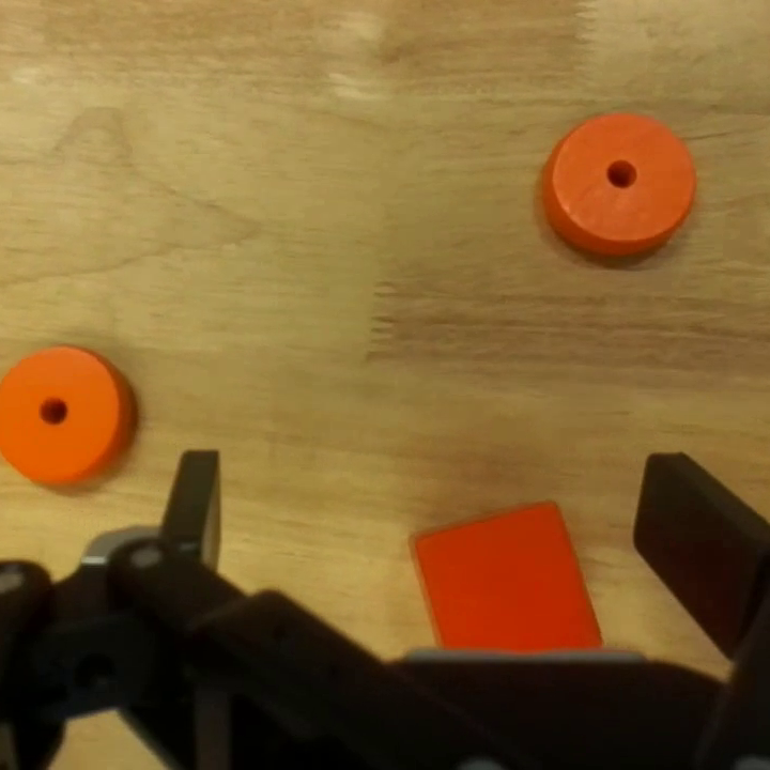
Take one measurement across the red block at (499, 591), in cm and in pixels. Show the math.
Physical span ≈ 3.3 cm
Endpoints: (430, 610), (580, 571)
Apparent span = sqrt((580 - 430)^2 + (610 - 571)^2) = 155 px
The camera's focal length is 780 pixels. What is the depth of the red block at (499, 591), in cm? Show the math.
Depth = focal length * physical span / apparent span = 780 * 3.3 / 155 = 16.6 cm
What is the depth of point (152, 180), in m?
0.224
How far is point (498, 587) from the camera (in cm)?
16.9
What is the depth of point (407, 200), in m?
0.215
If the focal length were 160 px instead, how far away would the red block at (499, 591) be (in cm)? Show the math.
Depth = focal length * physical span / apparent span = 160 * 3.3 / 155 = 3.4 cm
